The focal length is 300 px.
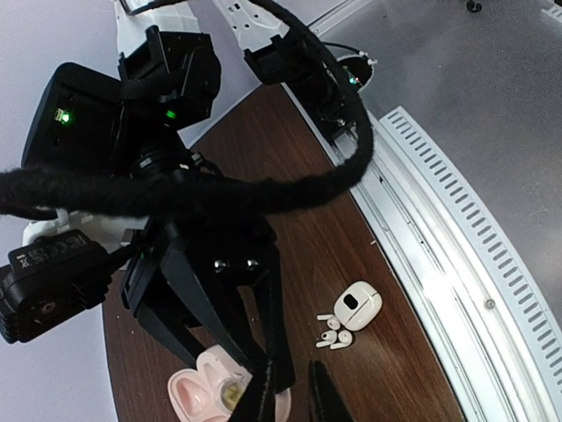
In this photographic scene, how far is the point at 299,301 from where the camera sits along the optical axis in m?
0.37

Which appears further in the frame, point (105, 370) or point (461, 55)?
point (105, 370)

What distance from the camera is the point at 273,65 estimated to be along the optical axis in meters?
0.36

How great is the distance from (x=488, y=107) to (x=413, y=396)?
35.9 cm

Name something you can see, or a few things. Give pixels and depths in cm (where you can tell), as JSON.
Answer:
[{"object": "metal rail", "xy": [439, 201], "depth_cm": 31.2}, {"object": "thick black cable", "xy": [219, 199]}, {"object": "earbuds", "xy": [334, 334], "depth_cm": 32.7}, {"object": "case", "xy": [356, 304], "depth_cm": 30.9}]

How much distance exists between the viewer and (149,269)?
134mm

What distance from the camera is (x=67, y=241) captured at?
0.10 m

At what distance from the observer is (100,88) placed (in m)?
0.15

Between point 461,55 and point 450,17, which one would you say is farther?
point 450,17

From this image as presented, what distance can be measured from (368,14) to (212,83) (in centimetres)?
45.0

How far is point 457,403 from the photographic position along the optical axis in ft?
0.76

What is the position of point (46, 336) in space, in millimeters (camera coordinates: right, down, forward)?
(-589, 283, 517)

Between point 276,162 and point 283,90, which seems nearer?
point 276,162

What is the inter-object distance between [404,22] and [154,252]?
0.54 meters

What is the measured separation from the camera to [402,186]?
0.34 metres

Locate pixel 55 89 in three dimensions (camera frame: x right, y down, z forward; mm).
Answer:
(-138, -77, 126)

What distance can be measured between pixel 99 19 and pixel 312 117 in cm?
44.6

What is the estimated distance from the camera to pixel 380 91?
401 mm
